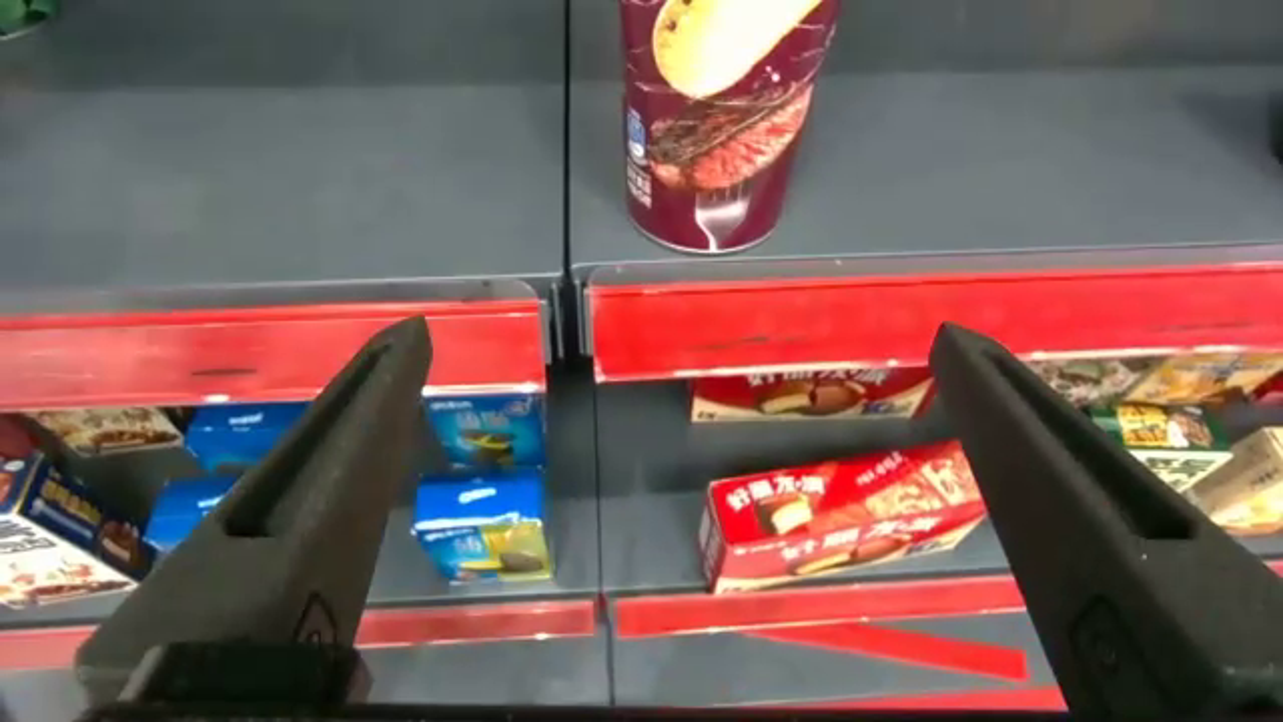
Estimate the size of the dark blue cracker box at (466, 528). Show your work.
True size ≈ 9.1 cm
Endpoints: (413, 532), (541, 523)
Size in pixels = √((541 - 413)² + (532 - 523)²) = 128 px
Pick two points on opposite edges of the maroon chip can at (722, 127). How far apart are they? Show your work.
True size ≈ 6.0 cm
Endpoints: (626, 127), (802, 127)
Size in pixels = 802 - 626 = 176 px
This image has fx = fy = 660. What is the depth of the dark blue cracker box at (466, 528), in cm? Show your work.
Depth = focal length · true size / size in pixels = 660 · 9.1 / 128 = 46.9 cm
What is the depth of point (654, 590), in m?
0.556
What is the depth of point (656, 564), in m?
0.567
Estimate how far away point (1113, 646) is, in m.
0.077
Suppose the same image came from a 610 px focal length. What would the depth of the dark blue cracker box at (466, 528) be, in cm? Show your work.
Depth = focal length · true size / size in pixels = 610 · 9.1 / 128 = 43.4 cm
